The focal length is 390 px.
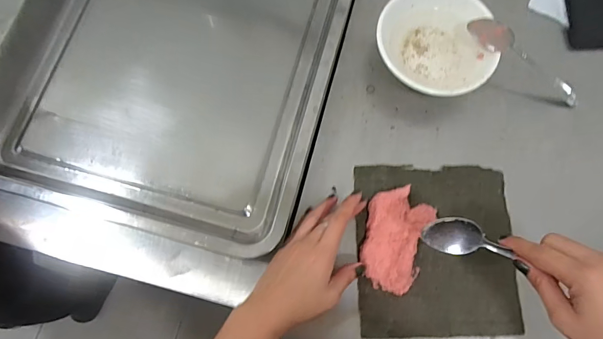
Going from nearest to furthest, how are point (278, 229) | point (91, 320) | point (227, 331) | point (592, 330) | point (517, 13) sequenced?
point (592, 330), point (227, 331), point (278, 229), point (517, 13), point (91, 320)

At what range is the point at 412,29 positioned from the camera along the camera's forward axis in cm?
50.9

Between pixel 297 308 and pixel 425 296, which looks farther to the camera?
pixel 425 296

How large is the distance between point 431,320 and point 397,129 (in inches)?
8.93

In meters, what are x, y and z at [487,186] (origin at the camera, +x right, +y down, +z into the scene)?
(0.225, 0.021, 0.472)

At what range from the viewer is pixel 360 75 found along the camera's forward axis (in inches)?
20.00

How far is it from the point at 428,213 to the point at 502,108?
0.580 feet

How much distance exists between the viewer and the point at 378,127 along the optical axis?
1.608 ft

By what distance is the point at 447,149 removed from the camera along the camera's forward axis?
0.485m

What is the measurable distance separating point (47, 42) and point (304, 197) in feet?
1.220

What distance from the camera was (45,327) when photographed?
113.2cm

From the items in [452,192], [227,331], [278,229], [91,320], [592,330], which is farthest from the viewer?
[91,320]

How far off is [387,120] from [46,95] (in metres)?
0.431

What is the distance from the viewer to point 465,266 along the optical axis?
17.06 inches

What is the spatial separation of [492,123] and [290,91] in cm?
25.9

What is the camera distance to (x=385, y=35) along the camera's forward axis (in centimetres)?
48.0

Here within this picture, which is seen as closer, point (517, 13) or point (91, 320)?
point (517, 13)

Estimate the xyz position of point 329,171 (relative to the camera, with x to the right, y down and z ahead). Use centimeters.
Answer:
(3.4, 0.3, 47.4)

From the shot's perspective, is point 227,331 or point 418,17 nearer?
point 227,331

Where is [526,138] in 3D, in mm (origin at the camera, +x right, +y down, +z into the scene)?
(284, -38, 494)

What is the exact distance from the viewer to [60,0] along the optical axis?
50.3cm

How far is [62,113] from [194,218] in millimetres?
241

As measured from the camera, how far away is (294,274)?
0.376m
